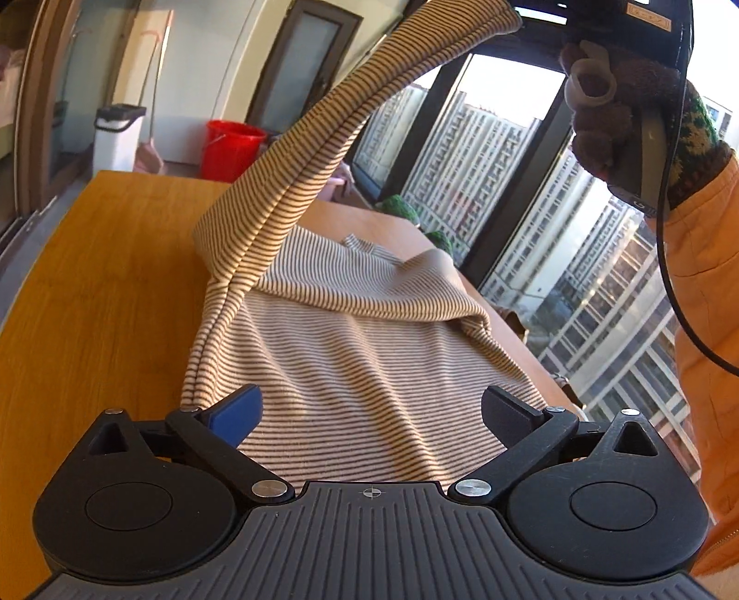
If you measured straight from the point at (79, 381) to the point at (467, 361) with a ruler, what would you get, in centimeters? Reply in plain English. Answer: The direct distance between the point at (79, 381) and the point at (467, 361) works out to 29.7 cm.
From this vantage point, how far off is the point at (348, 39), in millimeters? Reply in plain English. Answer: From where the picture was taken, the point at (348, 39) is about 1536 mm away.
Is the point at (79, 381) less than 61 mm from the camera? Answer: No.
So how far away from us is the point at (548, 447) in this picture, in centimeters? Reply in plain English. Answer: Relative to the camera, the point at (548, 447) sits at a depth of 7.1 cm.
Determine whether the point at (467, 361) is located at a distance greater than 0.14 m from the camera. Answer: Yes.
